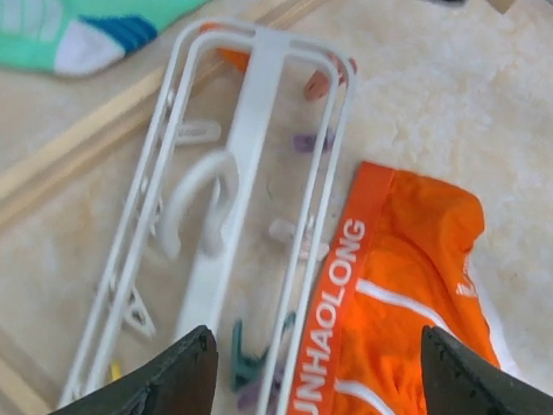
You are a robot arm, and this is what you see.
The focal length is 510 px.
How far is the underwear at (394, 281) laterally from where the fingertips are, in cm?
I'd say 6.2 cm to the right.
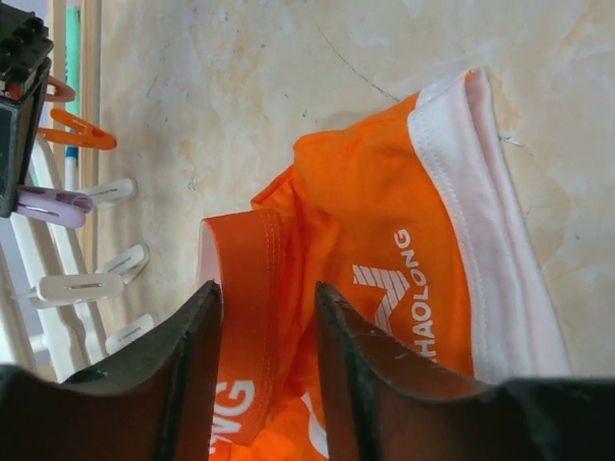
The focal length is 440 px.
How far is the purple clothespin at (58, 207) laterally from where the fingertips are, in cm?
I'd say 12.2 cm to the left.
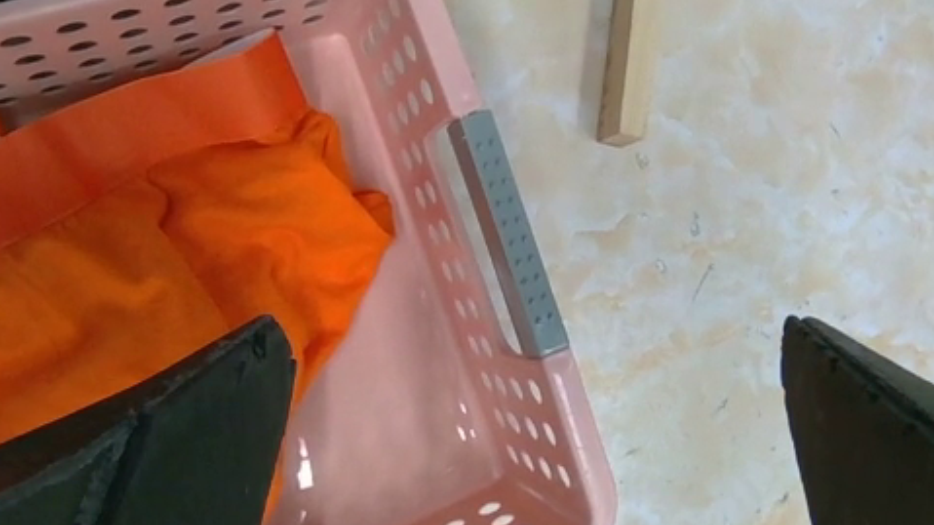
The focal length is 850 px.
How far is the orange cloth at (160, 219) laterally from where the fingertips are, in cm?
I'd say 12.6 cm to the left.
